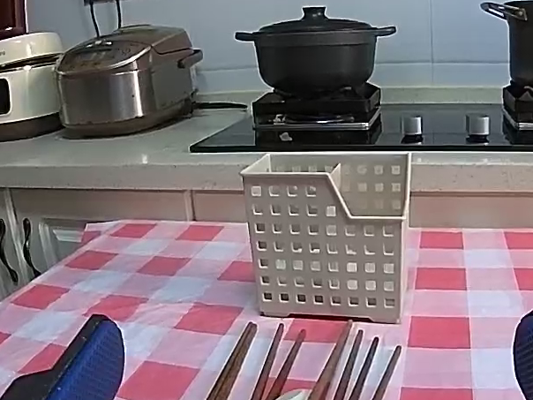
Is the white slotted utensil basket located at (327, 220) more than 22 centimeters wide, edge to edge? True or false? false
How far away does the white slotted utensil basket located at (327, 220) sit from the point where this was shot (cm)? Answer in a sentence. The white slotted utensil basket located at (327, 220) is at a depth of 48.1 centimeters.
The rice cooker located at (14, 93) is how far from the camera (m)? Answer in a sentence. Measured from the camera, the rice cooker located at (14, 93) is 1.077 meters away.
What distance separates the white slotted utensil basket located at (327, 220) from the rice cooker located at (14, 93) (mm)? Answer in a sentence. The direct distance between the white slotted utensil basket located at (327, 220) and the rice cooker located at (14, 93) works out to 940 millimeters.
